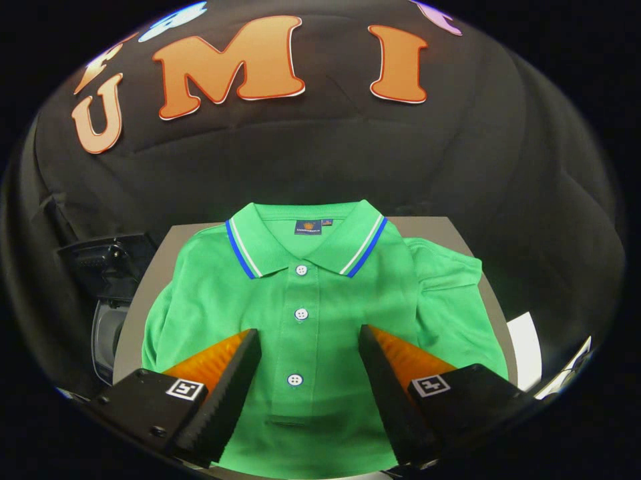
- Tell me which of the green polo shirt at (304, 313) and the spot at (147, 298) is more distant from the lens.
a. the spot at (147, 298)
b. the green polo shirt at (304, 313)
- a
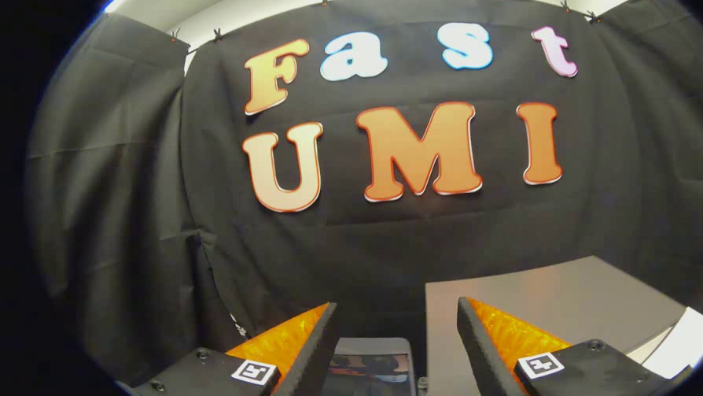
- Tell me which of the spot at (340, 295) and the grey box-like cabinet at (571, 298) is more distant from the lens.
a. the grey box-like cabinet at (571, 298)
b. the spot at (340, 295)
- b
